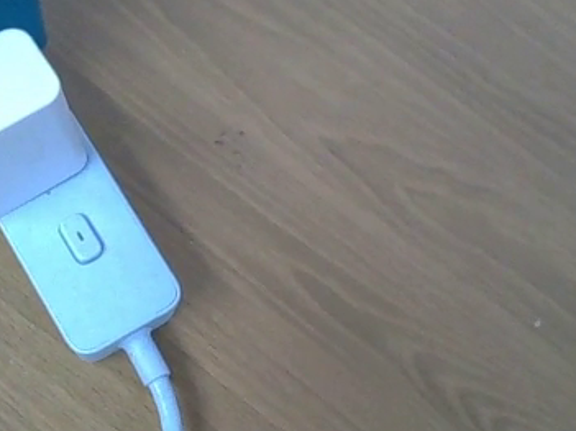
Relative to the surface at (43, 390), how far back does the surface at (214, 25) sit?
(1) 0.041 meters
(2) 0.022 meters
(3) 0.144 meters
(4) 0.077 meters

4

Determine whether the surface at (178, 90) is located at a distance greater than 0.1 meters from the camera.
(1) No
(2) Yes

2

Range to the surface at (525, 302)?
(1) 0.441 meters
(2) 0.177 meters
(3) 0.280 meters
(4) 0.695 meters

3

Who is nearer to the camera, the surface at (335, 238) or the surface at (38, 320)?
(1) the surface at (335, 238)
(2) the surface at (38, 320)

2

